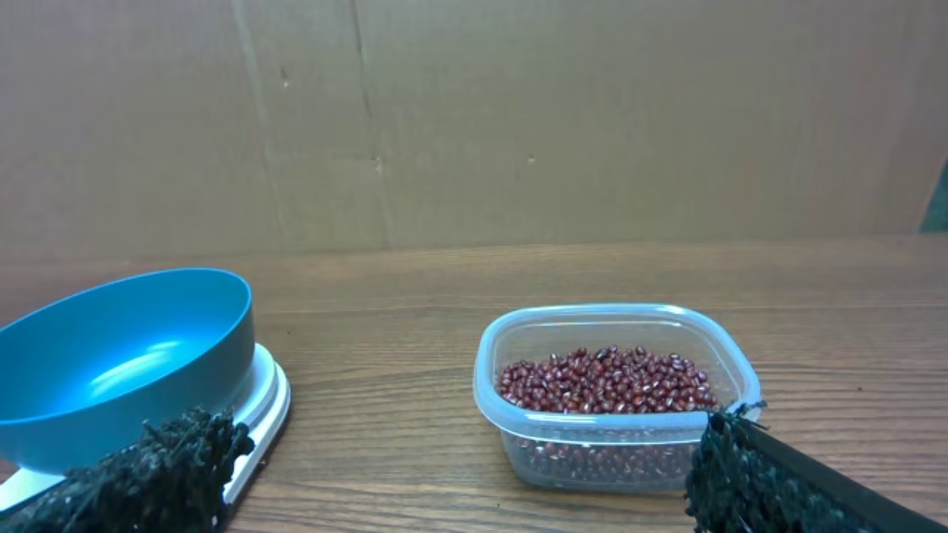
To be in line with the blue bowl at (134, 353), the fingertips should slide 26.6 centimeters to the left.
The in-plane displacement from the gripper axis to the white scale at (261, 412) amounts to 14.8 centimeters to the left and 16.3 centimeters down.
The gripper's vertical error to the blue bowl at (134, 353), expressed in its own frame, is 14.9 centimeters down.
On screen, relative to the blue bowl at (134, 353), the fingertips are lower.
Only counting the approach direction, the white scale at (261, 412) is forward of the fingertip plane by 19.0 centimeters.
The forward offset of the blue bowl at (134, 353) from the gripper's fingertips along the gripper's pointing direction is 23.9 centimeters.
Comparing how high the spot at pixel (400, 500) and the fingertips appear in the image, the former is lower.
